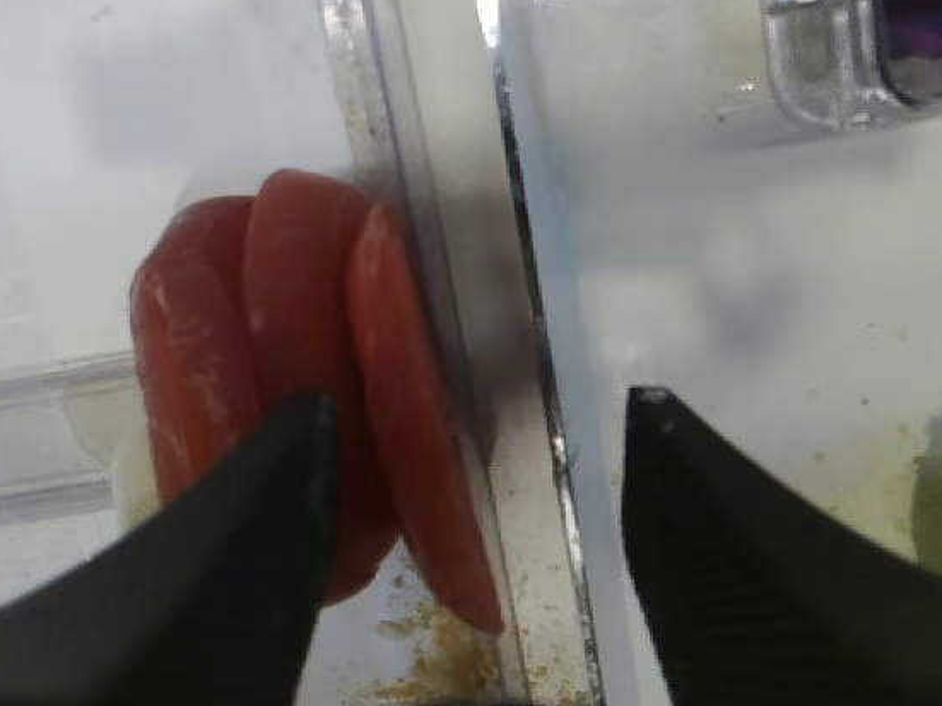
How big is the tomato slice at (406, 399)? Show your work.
True span ≈ 7.0 cm
Edge pixels: (363, 228), (461, 618)
Span in pixels = √((461 - 363)² + (618 - 228)²) = 402 px
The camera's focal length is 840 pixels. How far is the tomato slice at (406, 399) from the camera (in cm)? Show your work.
Distance from the camera = focal length × true span / span in pixels = 840 × 7.0 / 402 = 14.6 cm
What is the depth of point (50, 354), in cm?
19.8
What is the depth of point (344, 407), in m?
0.145
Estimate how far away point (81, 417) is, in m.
0.201
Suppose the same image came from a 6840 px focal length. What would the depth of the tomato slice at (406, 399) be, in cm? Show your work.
Distance from the camera = focal length × true span / span in pixels = 6840 × 7.0 / 402 = 119.1 cm
